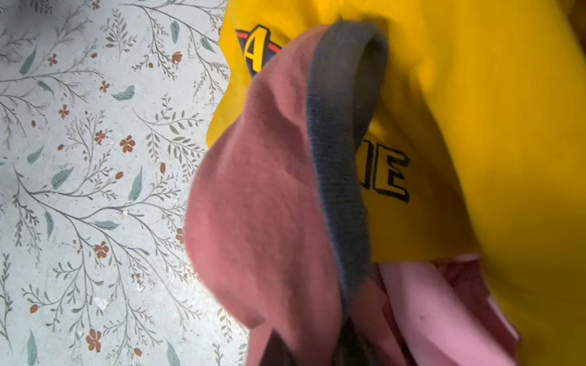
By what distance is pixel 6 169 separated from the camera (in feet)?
1.224

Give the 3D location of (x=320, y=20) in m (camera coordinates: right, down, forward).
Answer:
(0.015, -0.080, 0.158)

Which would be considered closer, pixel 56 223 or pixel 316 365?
pixel 316 365

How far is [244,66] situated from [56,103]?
28.3cm

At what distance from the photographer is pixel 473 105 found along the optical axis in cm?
9.9

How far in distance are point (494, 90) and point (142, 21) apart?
347 millimetres

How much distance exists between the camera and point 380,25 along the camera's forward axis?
0.122 meters

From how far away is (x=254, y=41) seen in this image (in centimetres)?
17.3

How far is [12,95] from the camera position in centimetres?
37.8

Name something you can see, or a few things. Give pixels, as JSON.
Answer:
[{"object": "cloth", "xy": [261, 206]}]

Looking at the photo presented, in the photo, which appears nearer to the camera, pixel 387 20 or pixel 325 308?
pixel 325 308

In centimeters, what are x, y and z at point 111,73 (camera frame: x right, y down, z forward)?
(-18.7, -10.8, 33.6)

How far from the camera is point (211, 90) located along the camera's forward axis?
0.980ft

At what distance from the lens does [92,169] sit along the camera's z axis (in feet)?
1.103

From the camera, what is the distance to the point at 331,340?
0.263ft

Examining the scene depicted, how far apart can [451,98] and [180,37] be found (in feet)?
0.946

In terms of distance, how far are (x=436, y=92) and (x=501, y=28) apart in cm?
2.7

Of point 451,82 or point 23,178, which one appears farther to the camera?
point 23,178
